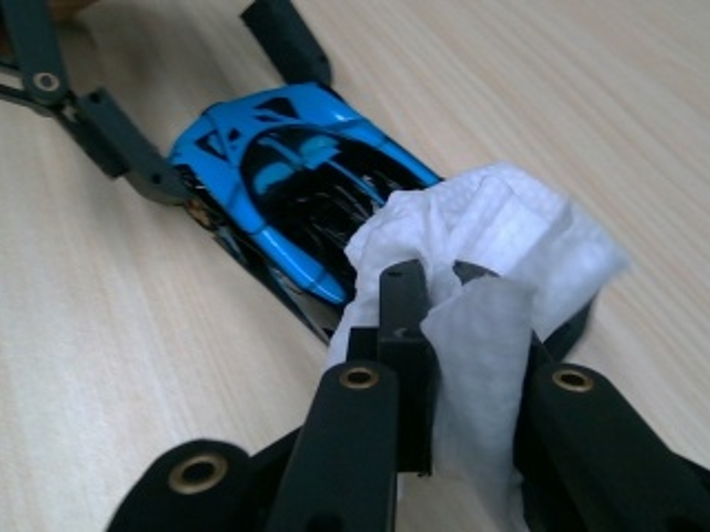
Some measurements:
distance camera the white wet wipe located at (x=495, y=251)
I need it in mm. Roughly is fine. Reply in plain English.
The estimated depth of the white wet wipe located at (x=495, y=251) from the camera is 93 millimeters.
From the camera's point of view, which is nearer: the surface at (x=236, y=371) or the surface at (x=400, y=242)? Reply in plain English.
Comparing the surface at (x=236, y=371) and the surface at (x=400, y=242), the smaller distance from the camera belongs to the surface at (x=400, y=242).
Find the distance between the surface at (x=289, y=236) and the camera. I need it in mm. Roughly is fine. Reply in plain English.
The distance between the lens and the surface at (x=289, y=236) is 148 millimeters.
How far back from the lens is the surface at (x=3, y=320)? I need it in mm. Roughly is fine. Reply in plain English.
The depth of the surface at (x=3, y=320) is 153 millimeters.
Along the viewing direction, how far away is the surface at (x=3, y=484)? I need it in mm. Roughly is fine. Reply in plain English.
The estimated depth of the surface at (x=3, y=484) from the camera is 129 millimeters.
Depth check: is the surface at (x=533, y=100) in front of the surface at (x=442, y=499) from the camera's point of view? Reply YES or NO.
NO.
What's the straight distance from the surface at (x=3, y=320) over to the white wet wipe located at (x=495, y=251)? I need it in mm. Roughly is fine. Reply in plain English.
From the surface at (x=3, y=320) to the white wet wipe located at (x=495, y=251) it is 148 millimeters.
